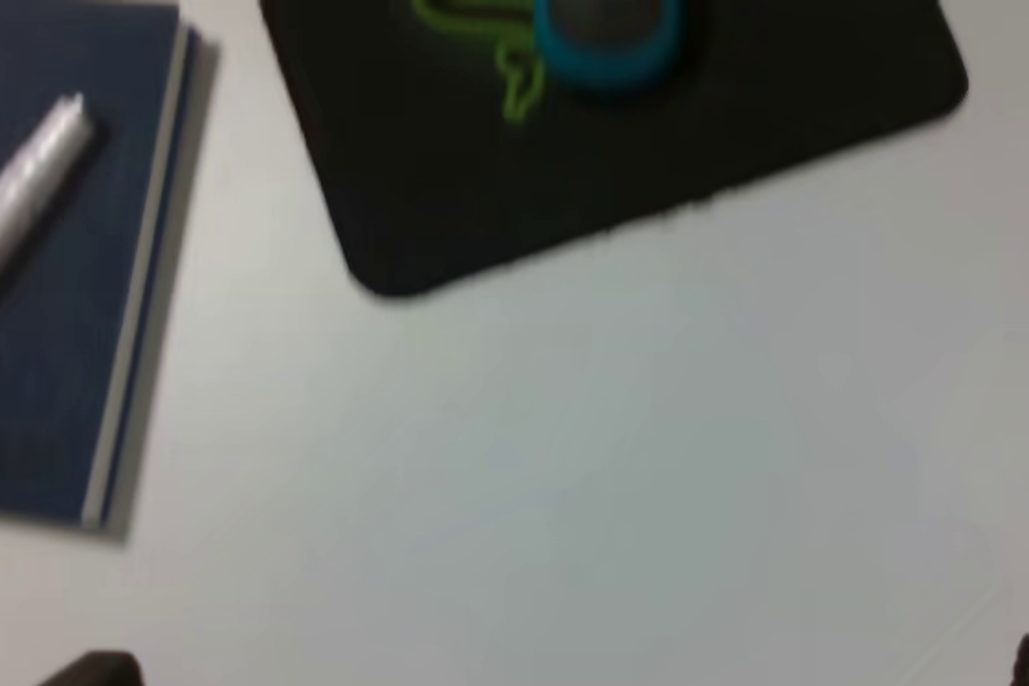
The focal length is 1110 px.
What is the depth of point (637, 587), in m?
0.414
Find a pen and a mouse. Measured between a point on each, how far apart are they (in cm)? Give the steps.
Pen: pixel (13, 202), depth ≈ 43.0 cm
Mouse: pixel (597, 44), depth ≈ 41.1 cm
Offset in the image plane ≈ 22.8 cm
Depth offset = 43.0 - 41.1 = 1.9 cm
Straight-line distance = sqrt(offset in the image plane^2 + depth offset^2) = sqrt(22.8^2 + 1.9^2) = 22.9 cm
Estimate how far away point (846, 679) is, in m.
0.404
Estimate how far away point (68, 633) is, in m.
0.432
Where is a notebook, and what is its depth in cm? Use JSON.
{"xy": [43, 365], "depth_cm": 43.6}
